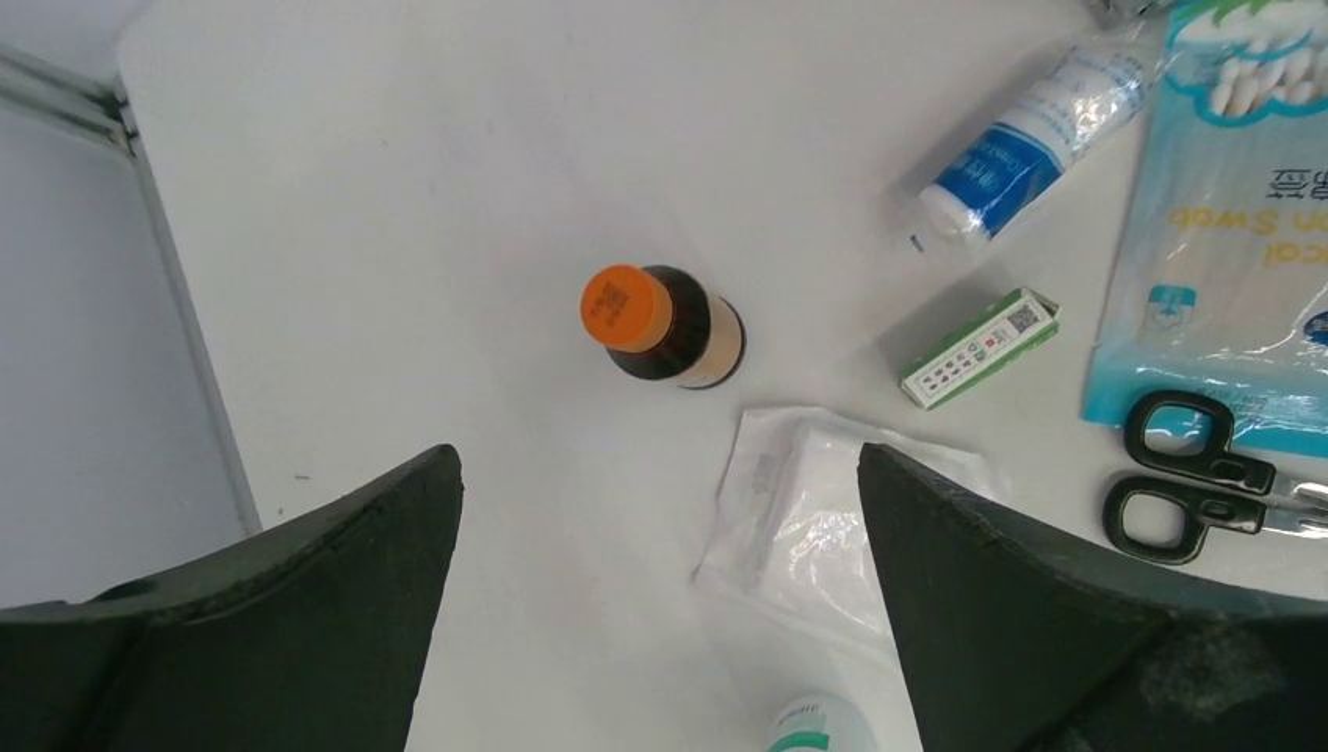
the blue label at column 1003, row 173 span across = 0.03 metres
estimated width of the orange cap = 0.03 metres
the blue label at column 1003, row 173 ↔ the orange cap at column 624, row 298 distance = 0.15 metres
